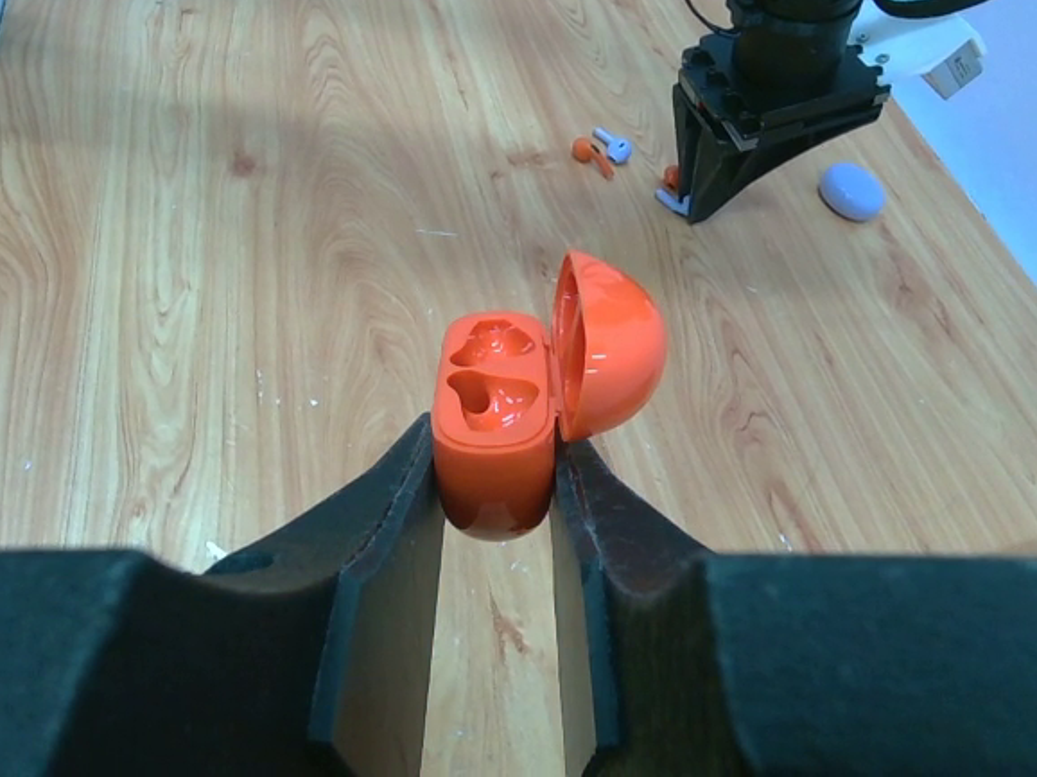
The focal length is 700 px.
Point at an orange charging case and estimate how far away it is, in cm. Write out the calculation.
Position in the image: (517, 377)
Endpoints: (440, 486), (625, 276)
Size in pixels = sqrt((625 - 440)^2 + (486 - 276)^2) = 280 px
Physical size: about 4.7 cm
Depth = focal length * physical size / size in pixels = 700 * 4.7 / 280 = 11.8 cm
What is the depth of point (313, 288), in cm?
33.1
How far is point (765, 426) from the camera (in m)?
0.376
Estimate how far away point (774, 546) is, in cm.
33.3
